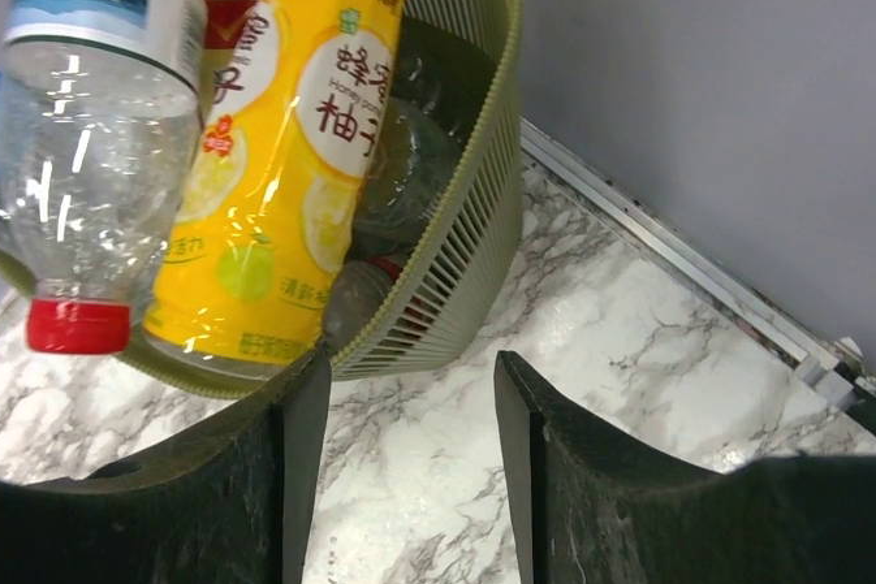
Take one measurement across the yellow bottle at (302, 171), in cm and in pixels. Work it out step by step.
Physical span ≈ 5.8 cm
Endpoints: (201, 142), (358, 187)
Span in the image = √((358 − 201)² + (187 − 142)²) = 163 px
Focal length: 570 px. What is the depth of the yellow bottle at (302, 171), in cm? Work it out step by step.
Depth = focal length × physical span / span in the image = 570 × 5.8 / 163 = 20.3 cm
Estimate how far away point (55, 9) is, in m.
0.182
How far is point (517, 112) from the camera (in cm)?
27.8
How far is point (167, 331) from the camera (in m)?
0.196
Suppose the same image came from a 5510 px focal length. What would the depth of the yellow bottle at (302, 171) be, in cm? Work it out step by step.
Depth = focal length × physical span / span in the image = 5510 × 5.8 / 163 = 196.1 cm
